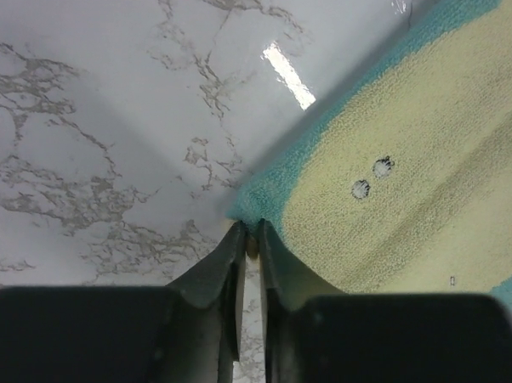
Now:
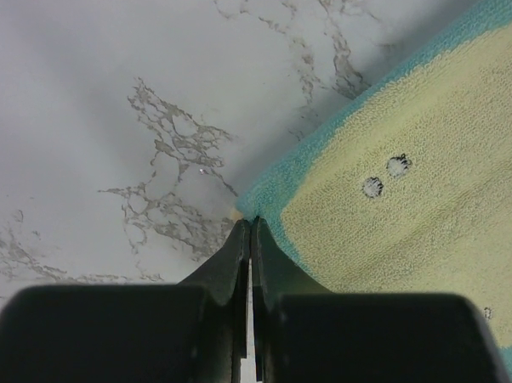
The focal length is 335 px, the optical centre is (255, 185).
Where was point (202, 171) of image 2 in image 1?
[48, 121]
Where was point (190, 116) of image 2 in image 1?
[9, 47]
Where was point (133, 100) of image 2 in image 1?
out of view
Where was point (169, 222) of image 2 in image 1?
[21, 194]
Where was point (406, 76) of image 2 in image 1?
moved
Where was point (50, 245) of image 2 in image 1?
out of view
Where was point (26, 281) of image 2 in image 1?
out of view
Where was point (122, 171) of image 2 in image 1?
out of view
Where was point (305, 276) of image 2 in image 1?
on the gripper
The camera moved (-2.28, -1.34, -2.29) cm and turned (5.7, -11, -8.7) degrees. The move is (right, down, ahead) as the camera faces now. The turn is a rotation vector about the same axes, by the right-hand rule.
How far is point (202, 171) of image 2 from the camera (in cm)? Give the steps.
In image 1: (48, 121)
Lens distortion: small
Corrected for the turn = (48, 121) rotated by (-5.7, 11, 8.7) degrees = (139, 136)
Disparity in x = 139 - 202 = -63 px
Pixels from centre = 139 - 255 = -116 px
Depth = (focal length * move right - pixels from centre * move ahead) / disparity = (335 * (-2.28) - (-116) * (-2.29)) / (-63) = (-763.8 - 265.64) / (-63) = -1029.44 / (-63) = 16.3 cm
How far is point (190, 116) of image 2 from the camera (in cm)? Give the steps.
In image 1: (9, 47)
Lens distortion: small
Corrected for the turn = (9, 47) rotated by (-5.7, 11, 8.7) degrees = (120, 70)
Disparity in x = 120 - 190 = -70 px
Pixels from centre = 120 - 255 = -135 px
Depth = (focal length * move right - pixels from centre * move ahead) / disparity = (335 * (-2.28) - (-135) * (-2.29)) / (-70) = (-763.8 - 309.15) / (-70) = -1072.95 / (-70) = 15.3 cm
